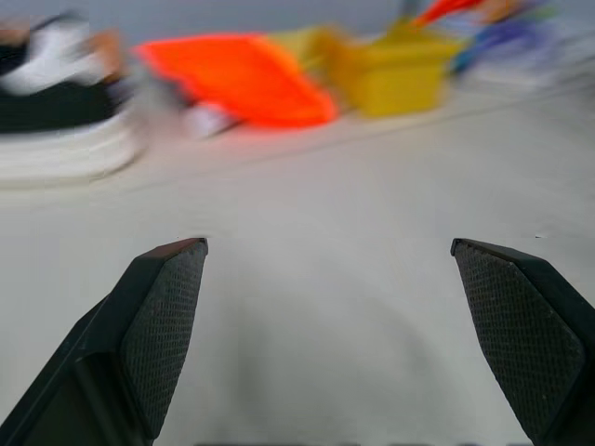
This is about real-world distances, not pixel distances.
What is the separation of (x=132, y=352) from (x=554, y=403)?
0.072 metres

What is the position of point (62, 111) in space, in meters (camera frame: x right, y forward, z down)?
(-0.184, 0.285, -0.089)

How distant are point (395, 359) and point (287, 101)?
30.8 cm

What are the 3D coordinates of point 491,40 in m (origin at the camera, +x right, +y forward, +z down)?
(0.251, 0.471, -0.239)

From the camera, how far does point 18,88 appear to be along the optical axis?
268 millimetres

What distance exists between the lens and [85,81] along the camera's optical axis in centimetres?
28.8

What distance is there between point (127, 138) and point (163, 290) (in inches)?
11.96

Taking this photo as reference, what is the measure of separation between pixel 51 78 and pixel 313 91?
0.794ft

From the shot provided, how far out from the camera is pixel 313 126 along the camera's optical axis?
15.54 inches

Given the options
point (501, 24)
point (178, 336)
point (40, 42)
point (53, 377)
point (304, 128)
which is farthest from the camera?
point (501, 24)

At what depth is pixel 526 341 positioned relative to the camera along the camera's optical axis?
2.79 inches

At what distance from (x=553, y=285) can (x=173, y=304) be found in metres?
0.075

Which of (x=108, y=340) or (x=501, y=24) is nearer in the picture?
(x=108, y=340)

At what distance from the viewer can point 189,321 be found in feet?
0.283

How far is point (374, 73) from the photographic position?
1.192ft

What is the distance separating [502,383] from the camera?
0.080 m

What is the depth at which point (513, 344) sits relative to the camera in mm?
75

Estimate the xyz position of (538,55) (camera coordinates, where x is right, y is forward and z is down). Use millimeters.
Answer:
(301, 452, -211)

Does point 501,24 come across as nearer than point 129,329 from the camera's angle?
No

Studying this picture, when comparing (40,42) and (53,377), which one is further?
(40,42)

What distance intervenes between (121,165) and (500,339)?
329 mm

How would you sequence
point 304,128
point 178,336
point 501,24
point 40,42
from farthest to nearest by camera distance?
point 501,24
point 304,128
point 40,42
point 178,336

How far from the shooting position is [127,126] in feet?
1.091
